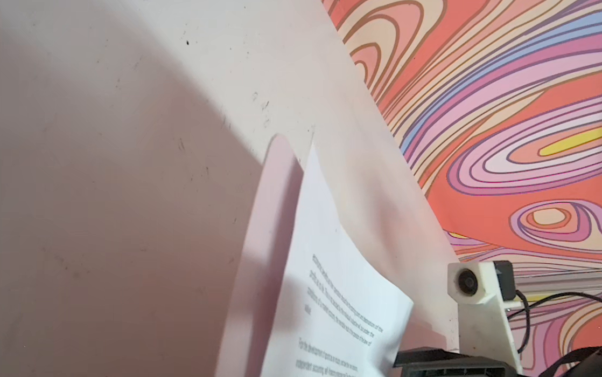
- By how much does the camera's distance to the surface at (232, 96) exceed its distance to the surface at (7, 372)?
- 0.116m.
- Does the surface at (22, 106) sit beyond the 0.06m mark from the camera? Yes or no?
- Yes.
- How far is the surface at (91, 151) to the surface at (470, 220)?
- 0.720m.
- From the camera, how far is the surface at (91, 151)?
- 0.135m.
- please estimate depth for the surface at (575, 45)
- 0.431m.
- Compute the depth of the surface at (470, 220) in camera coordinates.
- 0.720m.
